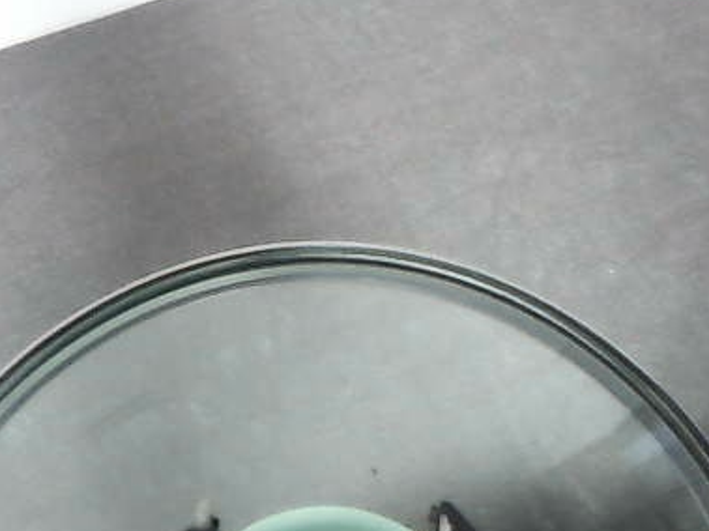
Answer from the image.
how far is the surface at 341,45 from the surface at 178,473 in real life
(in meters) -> That's roughly 0.250 meters.
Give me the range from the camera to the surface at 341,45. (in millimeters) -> Maybe 480 millimeters.
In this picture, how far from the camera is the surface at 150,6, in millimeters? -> The surface at 150,6 sits about 482 millimeters away.
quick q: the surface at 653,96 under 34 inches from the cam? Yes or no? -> yes
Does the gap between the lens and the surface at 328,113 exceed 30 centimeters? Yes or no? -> yes
